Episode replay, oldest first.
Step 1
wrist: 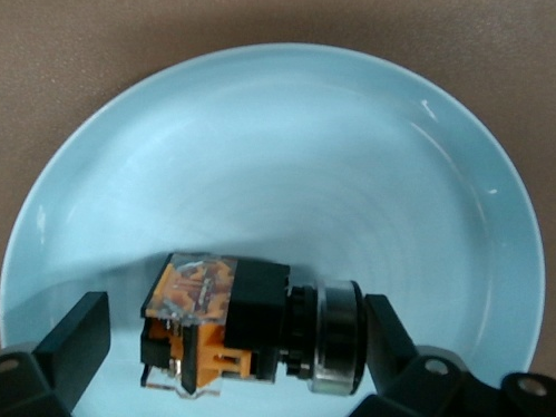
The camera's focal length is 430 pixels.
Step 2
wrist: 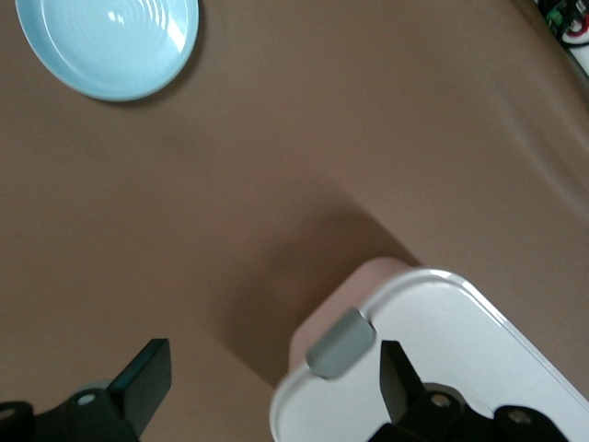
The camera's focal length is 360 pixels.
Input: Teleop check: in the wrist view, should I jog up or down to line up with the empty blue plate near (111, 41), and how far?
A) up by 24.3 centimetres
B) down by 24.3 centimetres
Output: A)
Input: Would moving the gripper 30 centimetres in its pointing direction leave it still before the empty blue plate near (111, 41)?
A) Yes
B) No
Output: B)
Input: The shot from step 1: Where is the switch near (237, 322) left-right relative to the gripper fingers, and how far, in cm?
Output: right by 0.3 centimetres
